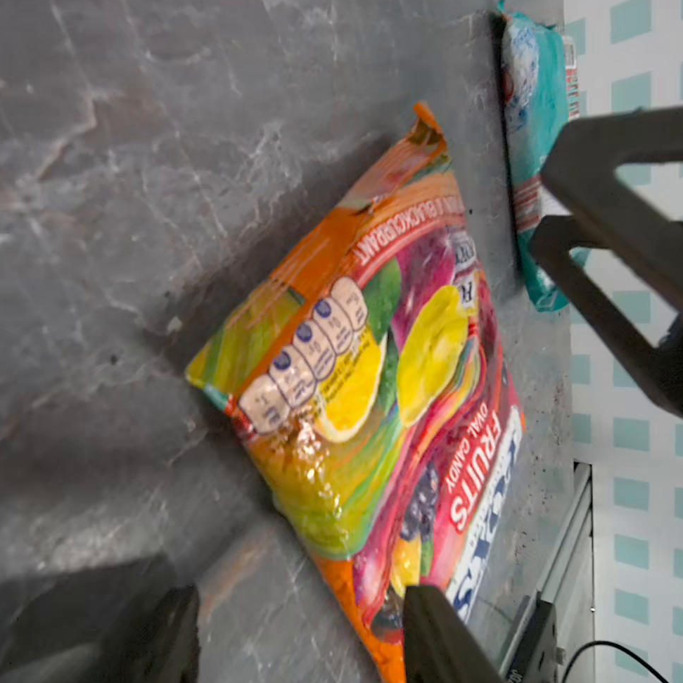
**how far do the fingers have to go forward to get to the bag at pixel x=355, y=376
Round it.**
3 centimeters.

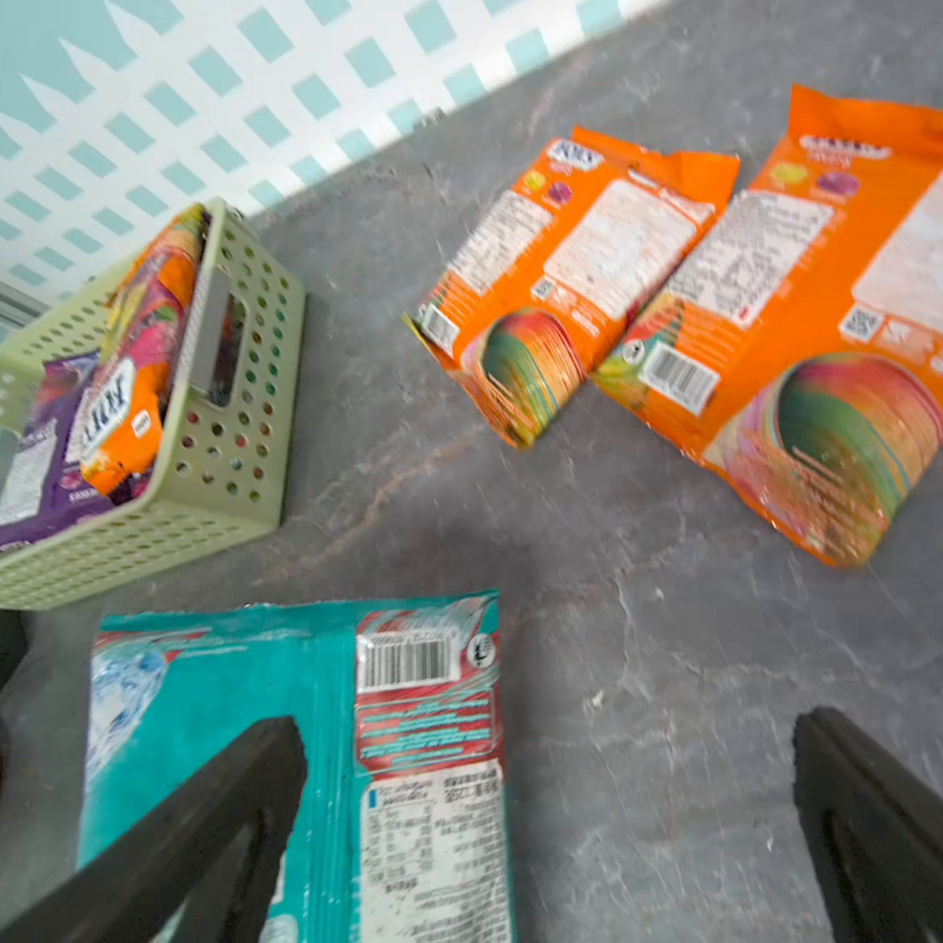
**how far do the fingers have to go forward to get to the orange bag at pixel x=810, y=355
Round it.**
14 centimeters.

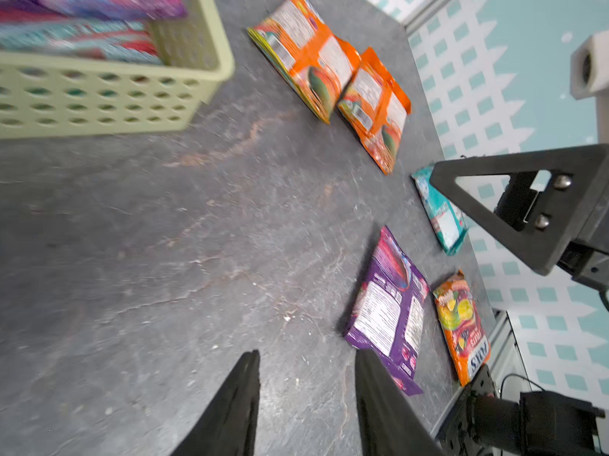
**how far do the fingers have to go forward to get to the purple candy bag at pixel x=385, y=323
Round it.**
16 centimeters.

